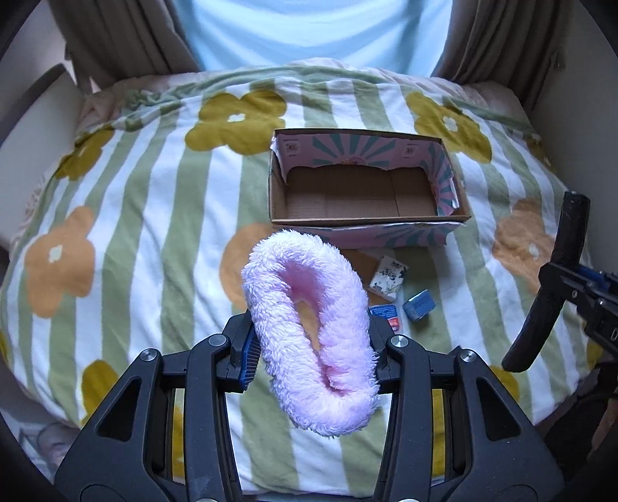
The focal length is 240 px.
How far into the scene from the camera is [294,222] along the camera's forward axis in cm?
33.0

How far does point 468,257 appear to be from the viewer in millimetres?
392

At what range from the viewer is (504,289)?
0.359 m

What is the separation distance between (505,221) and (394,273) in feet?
1.093

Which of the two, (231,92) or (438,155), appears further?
(231,92)

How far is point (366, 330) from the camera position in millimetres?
86

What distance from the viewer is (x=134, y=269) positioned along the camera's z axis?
0.388 m

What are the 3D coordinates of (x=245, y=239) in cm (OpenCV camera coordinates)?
(-11.5, -1.7, 41.9)

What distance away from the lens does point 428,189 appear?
0.446 metres

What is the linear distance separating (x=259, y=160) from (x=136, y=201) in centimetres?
32.0

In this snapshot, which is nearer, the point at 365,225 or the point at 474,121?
the point at 365,225

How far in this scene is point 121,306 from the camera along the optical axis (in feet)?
1.146

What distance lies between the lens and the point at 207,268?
395 mm

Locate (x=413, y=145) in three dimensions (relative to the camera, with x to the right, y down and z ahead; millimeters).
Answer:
(201, -199, 393)

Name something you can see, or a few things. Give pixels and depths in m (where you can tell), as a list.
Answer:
- red-and-blue labelled plastic case [386, 315]
- little blue box [418, 305]: 0.336 m
- small white printed packet [387, 275]: 0.373 m
- flowered blanket [135, 216]: 0.443 m

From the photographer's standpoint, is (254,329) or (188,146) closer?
(254,329)

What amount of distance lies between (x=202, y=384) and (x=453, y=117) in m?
0.786

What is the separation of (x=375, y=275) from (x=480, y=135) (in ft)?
1.826
